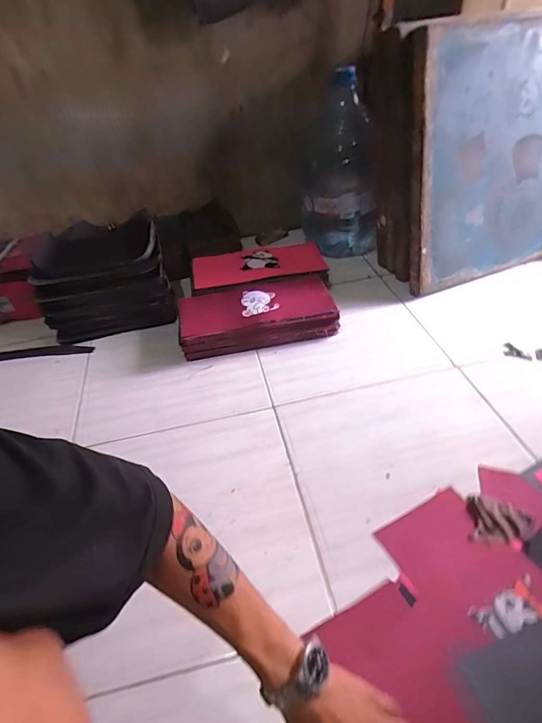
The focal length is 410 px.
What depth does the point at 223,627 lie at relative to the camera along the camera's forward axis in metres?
0.378

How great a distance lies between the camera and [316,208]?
1.089 meters

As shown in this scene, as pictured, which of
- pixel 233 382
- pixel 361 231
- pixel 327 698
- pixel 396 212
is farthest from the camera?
pixel 361 231

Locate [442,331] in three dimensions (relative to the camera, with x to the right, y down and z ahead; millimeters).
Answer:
(391, -68, 925)

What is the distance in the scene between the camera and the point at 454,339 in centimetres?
89.6

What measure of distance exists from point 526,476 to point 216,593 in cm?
53.1

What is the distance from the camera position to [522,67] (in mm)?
809

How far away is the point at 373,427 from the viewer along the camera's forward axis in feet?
2.432

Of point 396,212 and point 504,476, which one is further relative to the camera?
point 396,212

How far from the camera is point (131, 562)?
33.0 centimetres

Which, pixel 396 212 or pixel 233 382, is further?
pixel 396 212

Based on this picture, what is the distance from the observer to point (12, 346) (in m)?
1.007

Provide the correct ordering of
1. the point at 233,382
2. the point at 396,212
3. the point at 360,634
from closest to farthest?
the point at 360,634 < the point at 233,382 < the point at 396,212

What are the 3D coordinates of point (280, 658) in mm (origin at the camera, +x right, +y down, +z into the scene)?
(9, 276, 379)

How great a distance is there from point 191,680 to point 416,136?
1006mm

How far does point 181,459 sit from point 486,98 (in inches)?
36.00

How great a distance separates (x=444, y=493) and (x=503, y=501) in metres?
0.082

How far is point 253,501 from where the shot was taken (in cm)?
65.0

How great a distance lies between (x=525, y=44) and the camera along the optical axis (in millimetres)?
786

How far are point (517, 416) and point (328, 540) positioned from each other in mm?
414

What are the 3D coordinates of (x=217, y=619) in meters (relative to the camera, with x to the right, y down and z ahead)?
(-0.050, 0.238, 0.376)

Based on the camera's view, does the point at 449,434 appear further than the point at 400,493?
Yes

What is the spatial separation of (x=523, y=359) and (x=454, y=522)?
418mm
